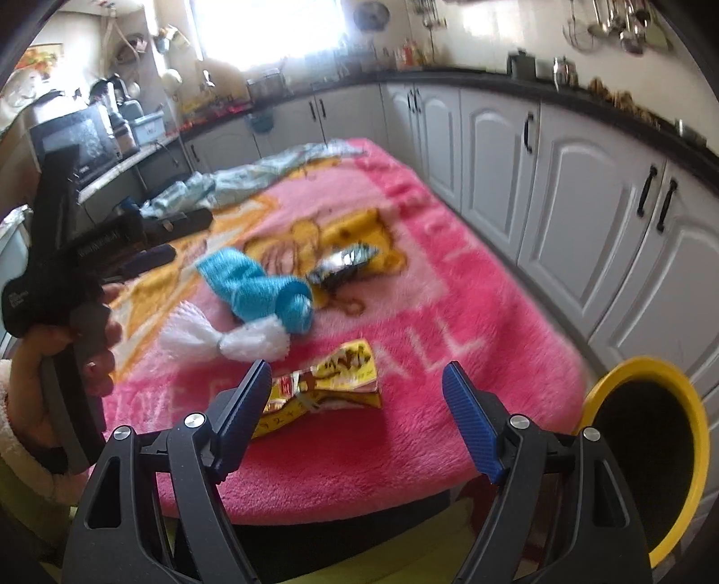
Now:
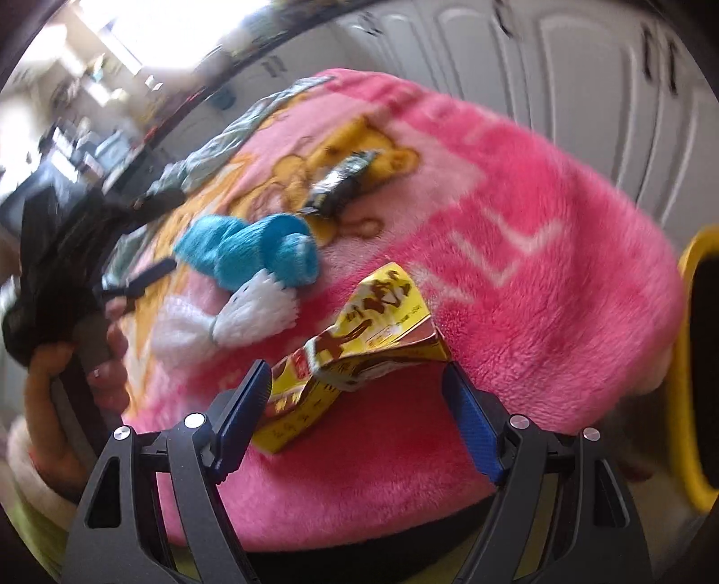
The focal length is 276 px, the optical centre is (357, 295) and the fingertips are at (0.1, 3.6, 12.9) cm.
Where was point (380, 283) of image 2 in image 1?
[352, 351]
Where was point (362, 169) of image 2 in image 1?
[363, 262]
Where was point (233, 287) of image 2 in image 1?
[246, 317]
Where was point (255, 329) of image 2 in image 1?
[258, 354]
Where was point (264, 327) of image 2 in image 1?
[265, 355]
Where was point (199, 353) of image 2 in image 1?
[200, 355]
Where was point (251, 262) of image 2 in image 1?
[267, 306]
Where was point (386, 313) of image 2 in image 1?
[350, 370]
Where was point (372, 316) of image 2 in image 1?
[341, 369]
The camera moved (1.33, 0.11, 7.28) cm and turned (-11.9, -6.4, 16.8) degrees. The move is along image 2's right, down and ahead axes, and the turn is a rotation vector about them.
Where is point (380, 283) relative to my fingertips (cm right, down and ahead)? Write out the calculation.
In image 1: (352, 351)
Lens distortion: small
Corrected for the turn = (352, 351) rotated by (11.9, 6.4, -16.8) degrees = (390, 288)
Shift in x = 390 - 380 = 10 px
Pixels from centre = 390 - 357 = 33 px
Depth = (focal length * move right - pixels from centre * move ahead) / shift = (276 * 1.33 - 33 * 7.28) / 10 = (367.08 - 240.24) / 10 = 126.84 / 10 = 12.7 cm
Right of the camera = (x - centre x) * depth / focal length = (380 - 357) * 12.7 / 276 = 1.1 cm
Down from the camera = (y - centre y) * depth / focal length = (283 - 295) * 12.7 / 276 = -0.6 cm
Offset = (right, down, depth) - fingertips = (1.1, -0.6, 12.7) - (0.1, 3.6, 12.9) = (1.0, -4.2, -0.2) cm
Between the fingers? no
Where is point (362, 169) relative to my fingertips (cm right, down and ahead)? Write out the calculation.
In image 1: (363, 262)
Lens distortion: too large to triangulate
Depth by eye ~ 19.6 cm
Right of the camera ~ 0.4 cm
Down from the camera ~ -9.6 cm
Offset = (right, down, depth) - fingertips = (0.4, -9.6, 19.6) - (0.1, 3.6, 12.9) = (0.3, -13.2, 6.7) cm
Between the fingers? no
